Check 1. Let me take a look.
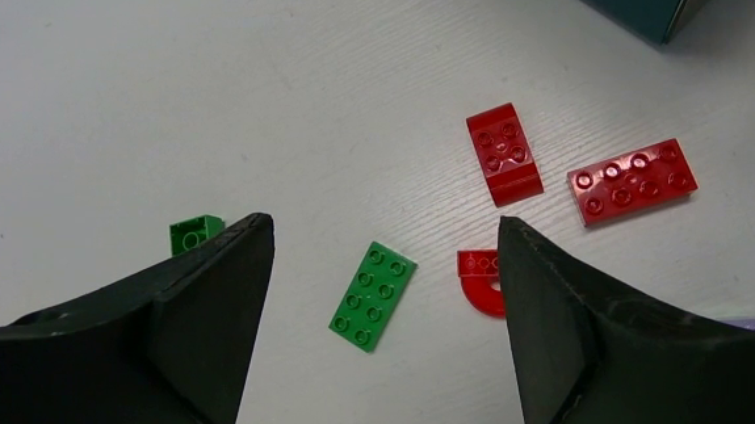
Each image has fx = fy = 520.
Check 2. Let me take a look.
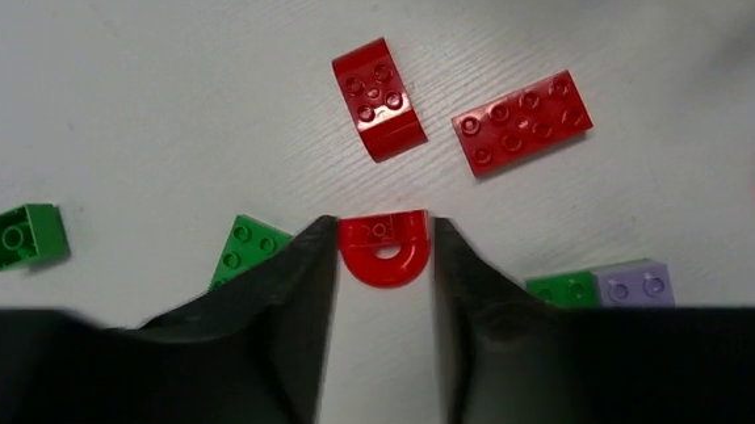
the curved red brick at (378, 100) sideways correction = left 0.7 centimetres
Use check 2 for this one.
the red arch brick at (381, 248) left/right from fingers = left 0.6 centimetres
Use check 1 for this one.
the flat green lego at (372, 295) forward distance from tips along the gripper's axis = 6.5 centimetres
